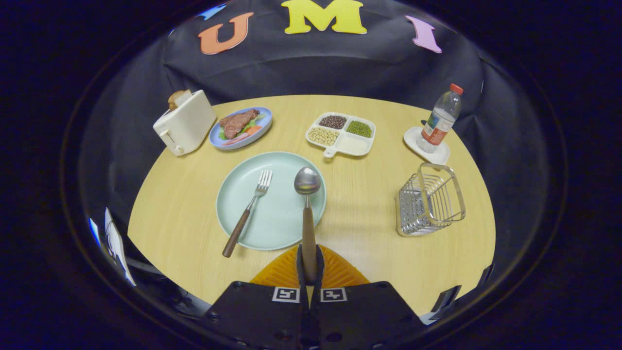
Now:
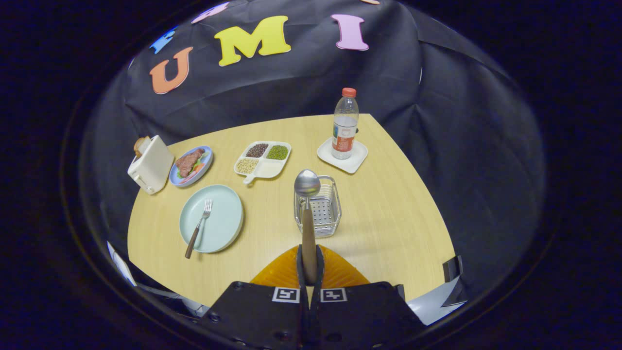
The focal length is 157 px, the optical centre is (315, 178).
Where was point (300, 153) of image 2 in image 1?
[383, 136]
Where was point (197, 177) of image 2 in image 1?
[249, 139]
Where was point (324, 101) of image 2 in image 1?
[395, 90]
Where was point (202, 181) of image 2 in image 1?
[257, 145]
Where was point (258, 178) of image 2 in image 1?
[340, 153]
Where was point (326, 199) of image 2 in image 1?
[425, 192]
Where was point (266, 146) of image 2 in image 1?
[344, 119]
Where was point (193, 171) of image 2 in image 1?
[243, 133]
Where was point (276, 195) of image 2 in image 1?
[363, 177]
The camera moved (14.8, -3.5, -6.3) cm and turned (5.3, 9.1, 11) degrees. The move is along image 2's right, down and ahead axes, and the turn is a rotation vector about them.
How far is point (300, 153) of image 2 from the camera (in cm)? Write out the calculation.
In image 1: (383, 136)
Lens distortion: too large to triangulate
Depth by eye ≈ 49.2 cm
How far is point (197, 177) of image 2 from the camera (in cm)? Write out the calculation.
In image 1: (249, 139)
Lens distortion: too large to triangulate
Depth by eye ≈ 40.4 cm
